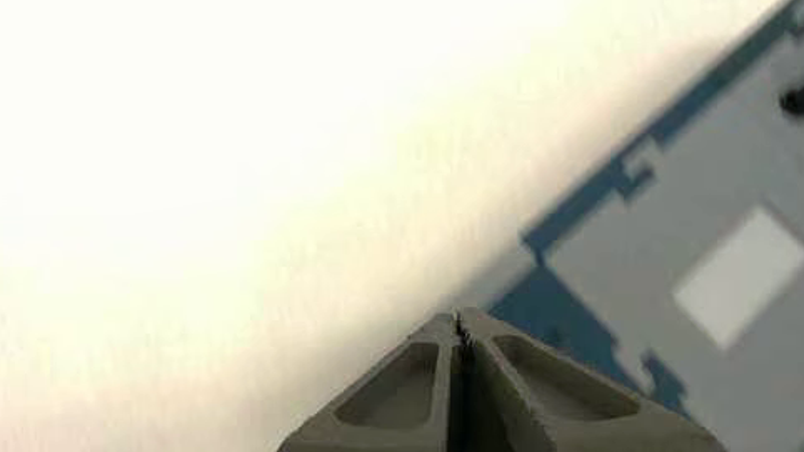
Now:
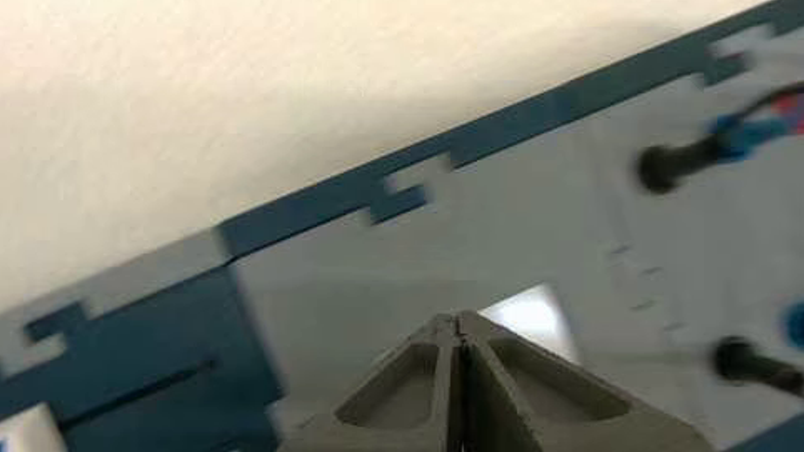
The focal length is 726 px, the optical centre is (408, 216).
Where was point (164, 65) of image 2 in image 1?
out of view
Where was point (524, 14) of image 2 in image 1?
[218, 304]
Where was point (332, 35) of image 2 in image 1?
[48, 383]
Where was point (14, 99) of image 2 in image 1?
out of view
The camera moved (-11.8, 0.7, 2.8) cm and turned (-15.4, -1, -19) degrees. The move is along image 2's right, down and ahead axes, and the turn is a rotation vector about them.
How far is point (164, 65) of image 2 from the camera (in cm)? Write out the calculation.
Match in image 1: out of view, so can't triangulate
Depth ≈ 27.2 cm
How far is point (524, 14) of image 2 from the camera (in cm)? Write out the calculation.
Match in image 1: (218, 304)
Lens distortion: small
With the camera's turn undone = (218, 304) rotated by (15.4, 1, 19) degrees = (243, 46)
Shift in x = 243 - 524 = -281 px
Pixels from centre = 243 - 408 = -165 px
Depth = (focal length × move right - pixels from centre × move ahead) / shift = (726 × (-11.8) - (-165) × 2.8) / (-281) = (-8566.8 - (-462)) / (-281) = -8104.8 / (-281) = 28.8 cm
